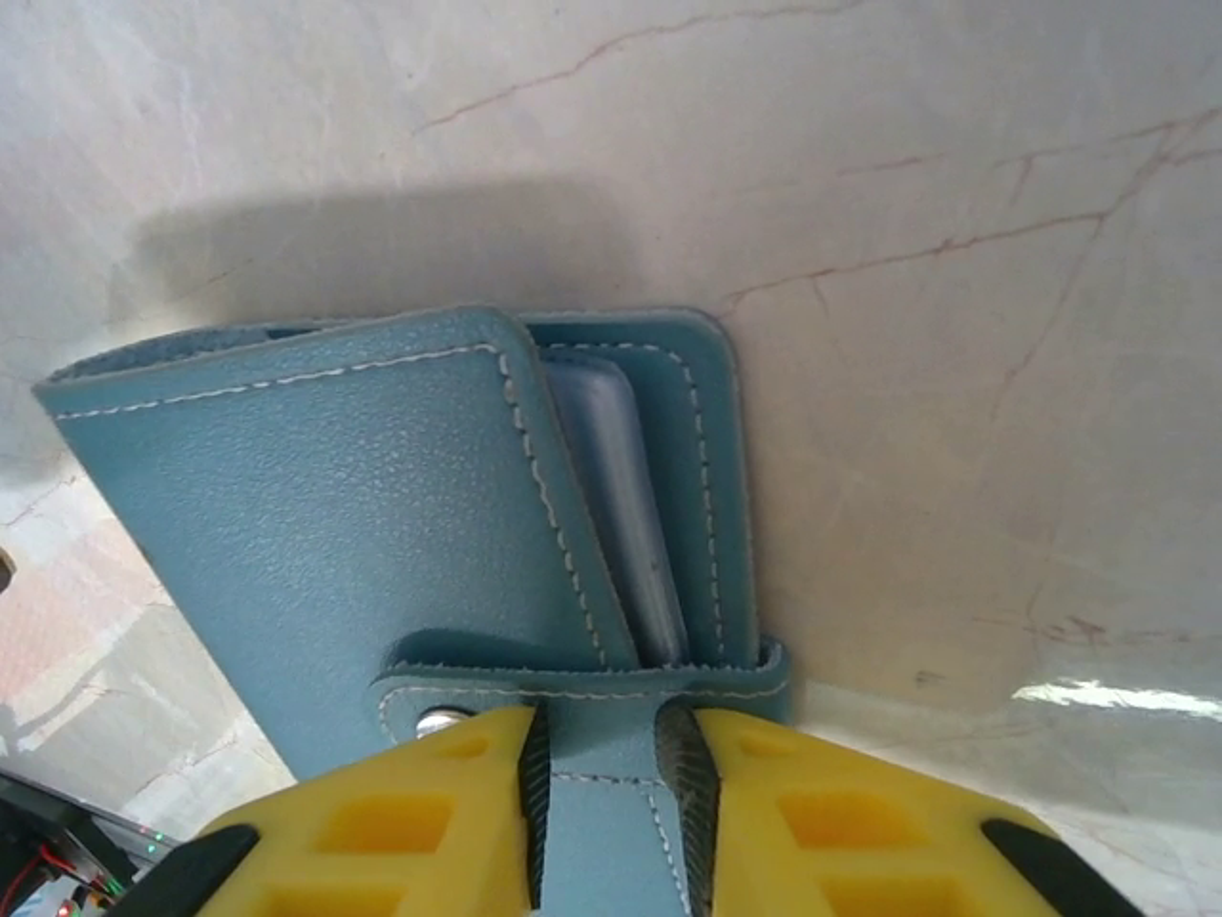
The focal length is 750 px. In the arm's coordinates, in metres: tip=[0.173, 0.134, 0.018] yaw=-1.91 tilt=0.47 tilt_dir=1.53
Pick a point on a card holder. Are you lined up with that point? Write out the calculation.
Card holder: at (327, 518)
Going straight down, the gripper lands at: (614, 744)
Error right in the picture ≈ -0.032 m
Error up in the picture ≈ 0.029 m
Picture right, in the arm's axes = (cos(yaw), sin(yaw)) = (cos(-1.91), sin(-1.91)) = (-0.333, -0.943)
Picture up, in the arm's axes = (-sin(yaw), cos(yaw)) = (0.943, -0.333)
Move = error right × picture right + error up × picture up = -0.032 × (-0.333, -0.943) + 0.029 × (0.943, -0.333) = (0.038, 0.021) m
New position = tip + move = (0.173, 0.134) + (0.038, 0.021) = (0.211, 0.155) m
Distance to move = √(0.038² + 0.021²) = 0.043 m
Lined up (within 0.02 m)? 0.043 ≥ 0.02, so no
